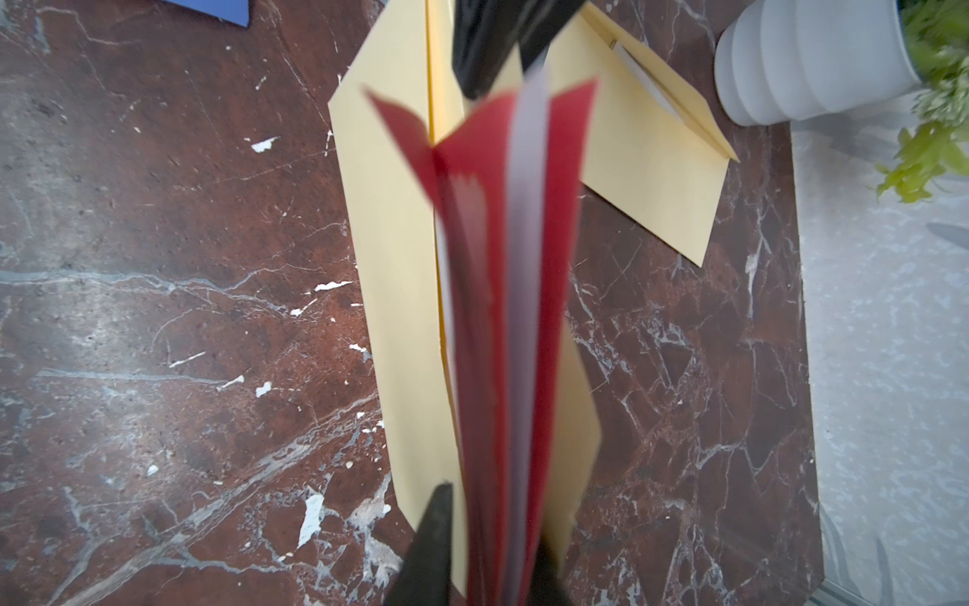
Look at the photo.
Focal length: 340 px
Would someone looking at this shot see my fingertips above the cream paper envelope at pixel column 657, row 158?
No.

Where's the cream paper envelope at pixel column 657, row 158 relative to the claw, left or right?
That's right.

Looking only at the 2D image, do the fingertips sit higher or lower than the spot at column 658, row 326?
In the 2D image, the fingertips appear lower than the spot at column 658, row 326.

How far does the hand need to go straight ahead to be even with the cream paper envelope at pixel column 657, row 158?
Around 0.255 m to go.

